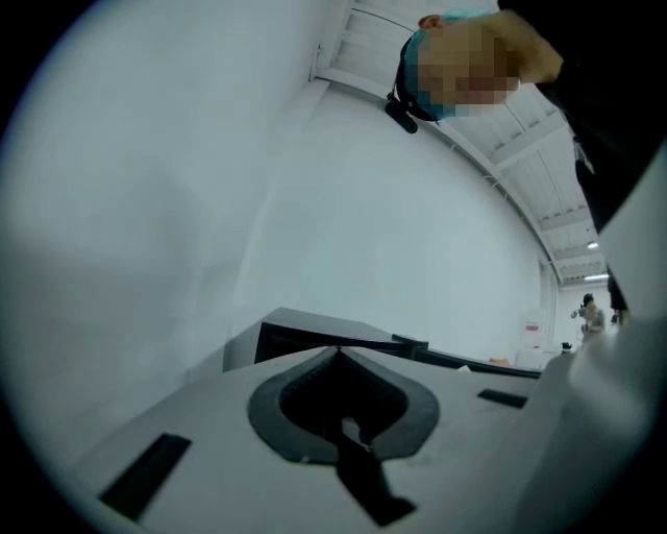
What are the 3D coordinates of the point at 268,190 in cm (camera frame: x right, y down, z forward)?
(-28.8, -33.8, 62.1)

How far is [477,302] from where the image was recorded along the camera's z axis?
92.7cm

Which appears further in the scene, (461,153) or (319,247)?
(461,153)

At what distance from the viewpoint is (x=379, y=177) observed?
0.823 metres

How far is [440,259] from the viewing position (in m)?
0.859

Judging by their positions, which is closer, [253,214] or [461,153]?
[253,214]

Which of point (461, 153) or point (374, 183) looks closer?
point (374, 183)

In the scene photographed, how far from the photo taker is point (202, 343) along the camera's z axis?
440 mm

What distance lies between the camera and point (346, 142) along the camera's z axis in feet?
2.646

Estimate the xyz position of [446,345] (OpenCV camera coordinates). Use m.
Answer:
(0.703, 0.492, 0.799)

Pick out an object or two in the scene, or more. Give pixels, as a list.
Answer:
- bare white wall (157,188)

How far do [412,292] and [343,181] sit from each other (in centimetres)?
67.9

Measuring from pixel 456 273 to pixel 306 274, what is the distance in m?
0.961

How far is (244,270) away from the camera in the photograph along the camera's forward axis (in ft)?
1.837

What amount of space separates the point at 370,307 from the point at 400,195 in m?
0.665

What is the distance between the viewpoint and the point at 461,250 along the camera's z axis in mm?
932

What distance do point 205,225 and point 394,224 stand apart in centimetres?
86.4

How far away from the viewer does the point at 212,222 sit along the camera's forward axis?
1.633 ft
